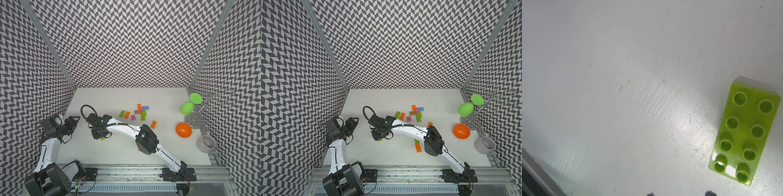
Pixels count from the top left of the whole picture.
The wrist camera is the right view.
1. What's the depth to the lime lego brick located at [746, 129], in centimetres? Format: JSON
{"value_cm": 12.7}
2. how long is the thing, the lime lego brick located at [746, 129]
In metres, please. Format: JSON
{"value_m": 0.066}
